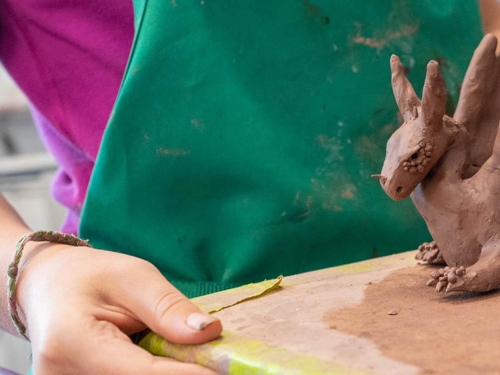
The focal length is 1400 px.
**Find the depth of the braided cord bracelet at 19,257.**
Its depth is about 80.0 centimetres.

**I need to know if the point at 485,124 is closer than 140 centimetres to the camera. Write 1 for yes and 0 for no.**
1

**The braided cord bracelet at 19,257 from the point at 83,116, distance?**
About 15.7 centimetres apart.

